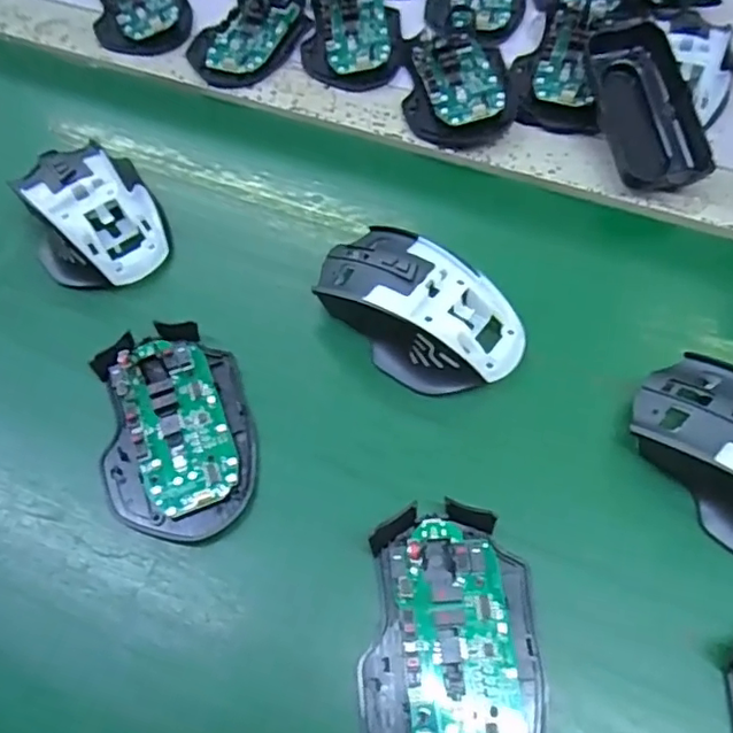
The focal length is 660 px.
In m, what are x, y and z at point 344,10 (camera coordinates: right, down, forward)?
(-0.017, -0.265, 0.488)

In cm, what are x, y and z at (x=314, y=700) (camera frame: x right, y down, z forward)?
(-2.2, 14.0, 27.4)

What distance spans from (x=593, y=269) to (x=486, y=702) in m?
0.243

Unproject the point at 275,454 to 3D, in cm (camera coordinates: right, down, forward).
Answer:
(-4.5, 4.4, 32.5)

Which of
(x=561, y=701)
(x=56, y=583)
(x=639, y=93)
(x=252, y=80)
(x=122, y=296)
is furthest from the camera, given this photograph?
(x=252, y=80)

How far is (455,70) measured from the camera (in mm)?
446

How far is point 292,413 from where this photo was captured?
13.24 inches

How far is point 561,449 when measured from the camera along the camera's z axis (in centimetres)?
32.0

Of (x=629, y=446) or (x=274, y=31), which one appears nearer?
(x=629, y=446)

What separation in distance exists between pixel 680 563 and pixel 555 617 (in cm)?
6.4

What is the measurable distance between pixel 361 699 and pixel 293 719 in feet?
0.097

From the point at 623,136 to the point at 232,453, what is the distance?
30.6 cm

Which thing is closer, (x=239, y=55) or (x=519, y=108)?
(x=519, y=108)

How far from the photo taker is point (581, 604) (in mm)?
287

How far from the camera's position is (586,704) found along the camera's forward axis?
0.872 feet

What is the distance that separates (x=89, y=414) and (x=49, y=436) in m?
0.023

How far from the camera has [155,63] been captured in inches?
19.20

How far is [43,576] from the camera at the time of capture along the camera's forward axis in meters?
0.300

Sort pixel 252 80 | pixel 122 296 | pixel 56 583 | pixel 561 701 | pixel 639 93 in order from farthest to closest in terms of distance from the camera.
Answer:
pixel 252 80 > pixel 639 93 > pixel 122 296 > pixel 56 583 > pixel 561 701

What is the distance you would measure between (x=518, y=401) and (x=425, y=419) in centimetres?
4.8

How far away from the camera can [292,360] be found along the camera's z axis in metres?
0.355

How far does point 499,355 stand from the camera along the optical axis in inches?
13.33

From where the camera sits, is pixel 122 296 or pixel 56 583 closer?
pixel 56 583
